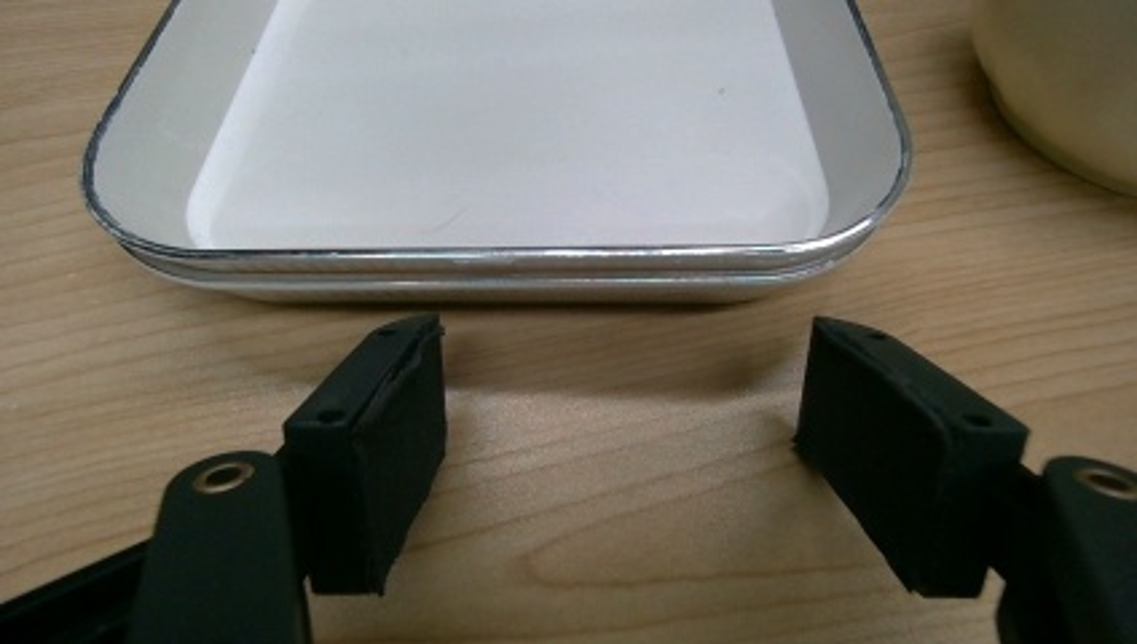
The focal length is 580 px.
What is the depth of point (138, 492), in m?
0.099
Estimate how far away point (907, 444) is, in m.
0.068
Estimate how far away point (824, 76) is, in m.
0.133
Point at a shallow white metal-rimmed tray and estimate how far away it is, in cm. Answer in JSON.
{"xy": [352, 148], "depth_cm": 13.6}
